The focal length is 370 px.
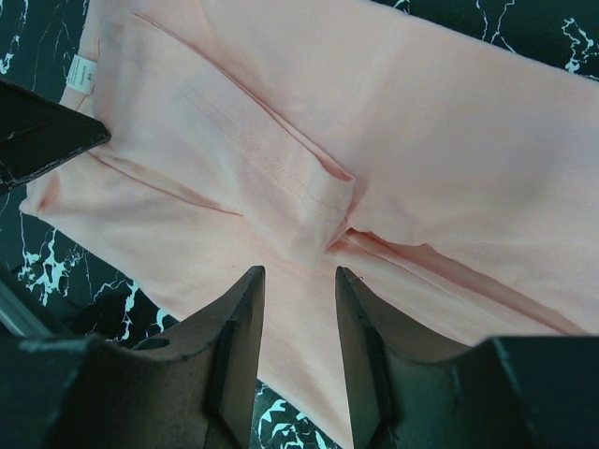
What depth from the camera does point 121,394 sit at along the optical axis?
4.1 centimetres

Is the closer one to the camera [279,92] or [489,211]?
[489,211]

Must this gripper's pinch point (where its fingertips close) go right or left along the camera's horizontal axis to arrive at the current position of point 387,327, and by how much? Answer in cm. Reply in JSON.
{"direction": "right", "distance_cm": 2.2}

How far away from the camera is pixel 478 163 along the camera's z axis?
0.175 m

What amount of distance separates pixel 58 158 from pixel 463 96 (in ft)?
0.746

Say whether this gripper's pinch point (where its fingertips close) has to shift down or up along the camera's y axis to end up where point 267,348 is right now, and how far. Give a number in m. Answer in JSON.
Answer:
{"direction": "down", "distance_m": 0.056}

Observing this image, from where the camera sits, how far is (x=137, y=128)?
244 mm

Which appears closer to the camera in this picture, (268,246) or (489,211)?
(489,211)

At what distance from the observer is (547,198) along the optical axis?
164mm

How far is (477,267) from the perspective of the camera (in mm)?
178

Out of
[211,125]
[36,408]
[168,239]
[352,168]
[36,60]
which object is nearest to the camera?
[36,408]

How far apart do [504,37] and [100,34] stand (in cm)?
27.0

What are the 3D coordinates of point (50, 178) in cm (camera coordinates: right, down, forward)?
(-19.8, -3.9, 28.4)

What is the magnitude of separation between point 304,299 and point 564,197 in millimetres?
140

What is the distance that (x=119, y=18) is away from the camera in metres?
0.253

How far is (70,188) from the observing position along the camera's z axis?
279 millimetres

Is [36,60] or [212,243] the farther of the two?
[36,60]

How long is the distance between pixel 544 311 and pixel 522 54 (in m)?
0.119

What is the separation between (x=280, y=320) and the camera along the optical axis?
0.224 meters

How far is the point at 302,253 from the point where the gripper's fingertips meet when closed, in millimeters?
56

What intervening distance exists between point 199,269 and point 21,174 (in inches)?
4.35

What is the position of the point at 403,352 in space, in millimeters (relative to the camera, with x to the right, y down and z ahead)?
(18, 22, 65)

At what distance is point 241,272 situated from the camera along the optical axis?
0.229 m

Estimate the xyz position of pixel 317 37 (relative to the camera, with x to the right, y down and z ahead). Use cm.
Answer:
(0.8, -10.5, 20.1)

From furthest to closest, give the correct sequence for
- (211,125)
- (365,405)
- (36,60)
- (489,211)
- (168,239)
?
(36,60)
(168,239)
(211,125)
(489,211)
(365,405)

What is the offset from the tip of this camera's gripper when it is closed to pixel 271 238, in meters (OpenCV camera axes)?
(-0.016, -0.013, 0.063)

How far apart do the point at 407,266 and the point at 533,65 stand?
0.108 meters
